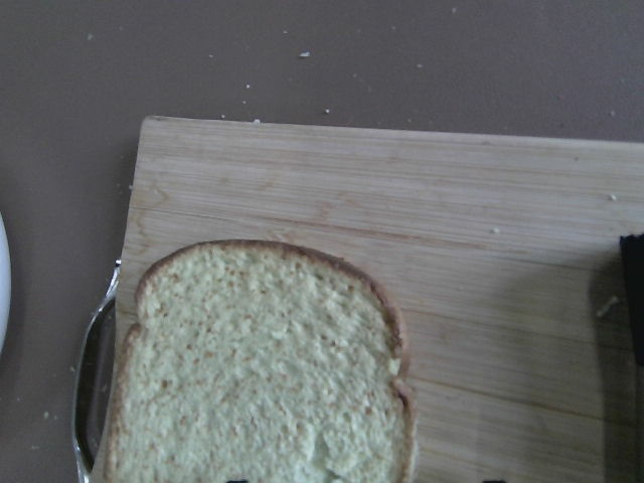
Please estimate how far point column 222, row 73 lies from point column 509, row 127. Report lengths in centimetres. Reply in plain English.
=> From point column 222, row 73 to point column 509, row 127 it is 12.9 cm.
what is distance between point column 222, row 203 and point column 224, row 426
Report lengths in centimetres. Reply in plain English.
=> The distance from point column 222, row 203 to point column 224, row 426 is 8.6 cm.
Out of point column 517, row 304 and point column 222, row 203, which one is the farther away? Reply in plain English.
=> From the camera's viewpoint, the farther of point column 517, row 304 and point column 222, row 203 is point column 222, row 203.
Determine the distance from point column 283, row 161 to point column 517, row 304. Report lengths in centimetres. Reply in plain English.
=> Point column 283, row 161 and point column 517, row 304 sit about 10.1 cm from each other.
How far away from the viewer does point column 626, row 344 sit (centimetres)? Reply in plain English.
=> The depth of point column 626, row 344 is 14.4 cm.
Give the depth of point column 509, row 127 relative to the camera. Report lengths in centimetres. Reply in plain English.
=> Point column 509, row 127 lies at roughly 17.6 cm from the camera.
From this vantage point, how far off is point column 283, row 161 (centimetres)? Reply in plain English.
=> By my estimate, point column 283, row 161 is 18.6 cm from the camera.
How far does the camera sit from point column 224, row 426 (centimetres)? Reply in plain English.
=> Relative to the camera, point column 224, row 426 sits at a depth of 16.6 cm.
